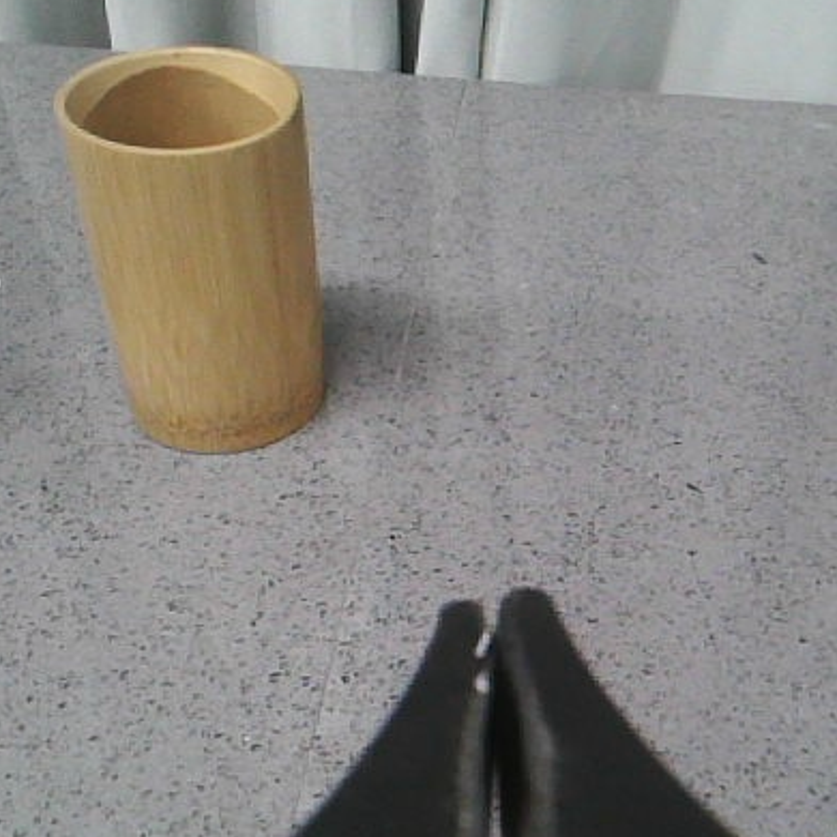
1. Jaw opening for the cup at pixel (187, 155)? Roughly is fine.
It's about 0.07 m across.
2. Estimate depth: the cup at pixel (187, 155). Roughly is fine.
Maybe 0.32 m.
